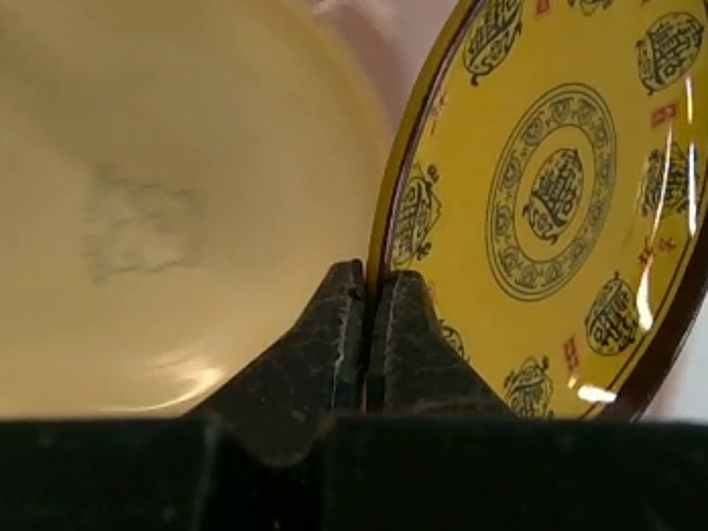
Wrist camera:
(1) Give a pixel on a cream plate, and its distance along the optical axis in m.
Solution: (100, 210), 0.287 metres
